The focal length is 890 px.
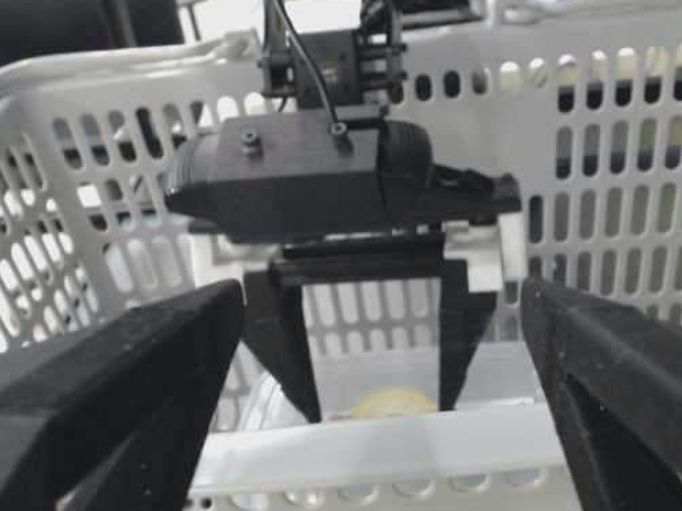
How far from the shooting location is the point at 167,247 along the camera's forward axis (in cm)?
50.2

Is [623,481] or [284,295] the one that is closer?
[623,481]

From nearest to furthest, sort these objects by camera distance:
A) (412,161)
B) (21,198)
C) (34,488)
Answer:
1. (34,488)
2. (412,161)
3. (21,198)

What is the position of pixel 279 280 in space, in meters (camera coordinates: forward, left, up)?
(0.349, 0.024, -0.010)

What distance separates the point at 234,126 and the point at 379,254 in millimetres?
77

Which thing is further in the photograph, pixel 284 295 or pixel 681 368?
pixel 284 295

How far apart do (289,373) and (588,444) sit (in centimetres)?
24.1

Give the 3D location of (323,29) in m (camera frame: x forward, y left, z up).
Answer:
(0.325, 0.006, 0.082)

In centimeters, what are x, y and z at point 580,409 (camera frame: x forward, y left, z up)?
(13.6, -3.7, -2.4)

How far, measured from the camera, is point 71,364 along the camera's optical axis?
4.06 inches

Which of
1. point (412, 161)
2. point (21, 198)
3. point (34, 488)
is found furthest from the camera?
point (21, 198)

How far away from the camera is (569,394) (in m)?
0.139

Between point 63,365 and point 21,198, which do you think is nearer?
point 63,365

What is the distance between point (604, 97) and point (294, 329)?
0.646 feet

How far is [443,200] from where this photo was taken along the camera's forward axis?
1.050 ft

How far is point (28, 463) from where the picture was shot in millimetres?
87

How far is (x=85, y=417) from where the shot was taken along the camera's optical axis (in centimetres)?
9.9

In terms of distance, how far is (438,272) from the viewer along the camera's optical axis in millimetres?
344

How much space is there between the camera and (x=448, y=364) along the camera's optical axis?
348 mm

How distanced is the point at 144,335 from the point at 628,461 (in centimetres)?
6.8

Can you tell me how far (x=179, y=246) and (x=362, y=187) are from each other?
0.235 meters

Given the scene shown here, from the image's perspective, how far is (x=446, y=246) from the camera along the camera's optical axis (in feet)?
1.107
